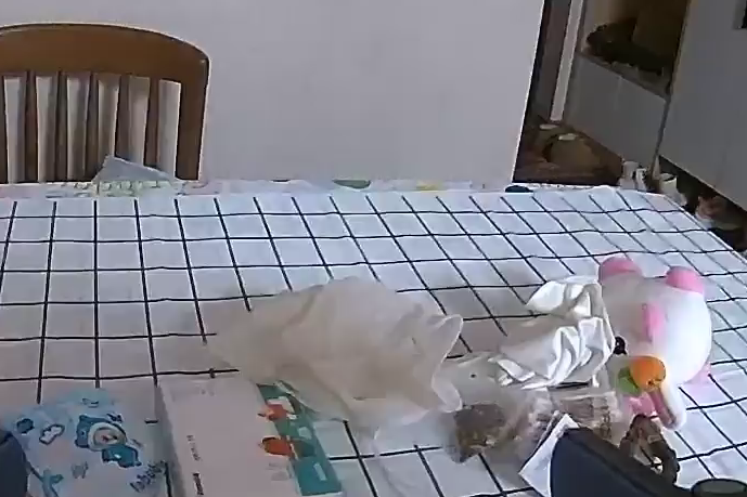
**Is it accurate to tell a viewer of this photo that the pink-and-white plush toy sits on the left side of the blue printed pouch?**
No

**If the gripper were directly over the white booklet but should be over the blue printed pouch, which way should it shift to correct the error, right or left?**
Left

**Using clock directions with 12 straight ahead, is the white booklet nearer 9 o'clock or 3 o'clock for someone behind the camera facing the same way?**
9 o'clock

